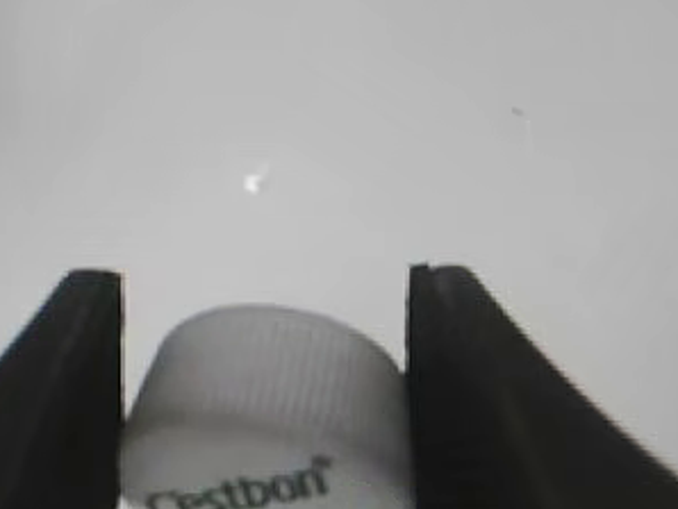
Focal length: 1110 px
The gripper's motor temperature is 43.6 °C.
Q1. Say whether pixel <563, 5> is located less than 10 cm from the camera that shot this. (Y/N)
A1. N

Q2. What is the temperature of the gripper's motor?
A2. The gripper's motor is at 43.6 °C.

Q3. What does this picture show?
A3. A white ridged cap with dark lettering sits between two dark gripper fingers, in front of a plain pale grey surface.

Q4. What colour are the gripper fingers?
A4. The gripper fingers are black.

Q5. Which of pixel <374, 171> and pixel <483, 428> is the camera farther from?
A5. pixel <374, 171>

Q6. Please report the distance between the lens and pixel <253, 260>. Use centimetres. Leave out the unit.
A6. 27.4

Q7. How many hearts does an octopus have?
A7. An octopus has three hearts.

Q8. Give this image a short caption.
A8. Bottle cap between gripper fingers

